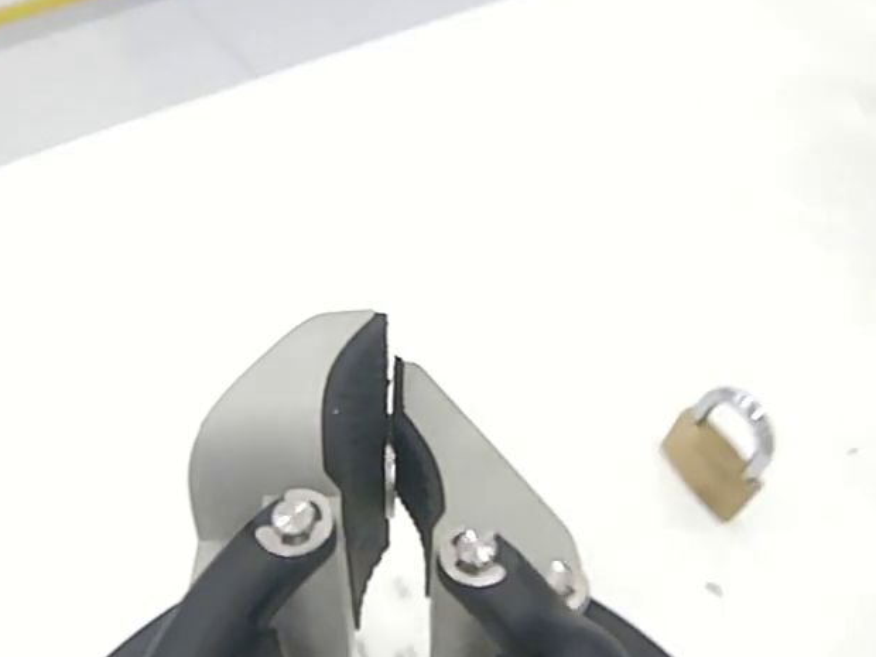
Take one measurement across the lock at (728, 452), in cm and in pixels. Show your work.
Real size ≈ 4.3 cm
Endpoints: (692, 405), (757, 490)
Size in pixels = √((757 - 692)² + (490 - 405)²) = 107 px
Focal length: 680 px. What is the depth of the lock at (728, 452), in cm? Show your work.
Distance = focal length · real size / size in pixels = 680 · 4.3 / 107 = 27.3 cm
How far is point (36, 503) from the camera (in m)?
0.30
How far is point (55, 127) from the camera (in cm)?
146.0
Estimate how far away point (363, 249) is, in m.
0.40
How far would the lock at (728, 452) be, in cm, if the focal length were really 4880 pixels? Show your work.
Distance = focal length · real size / size in pixels = 4880 · 4.3 / 107 = 196.1 cm
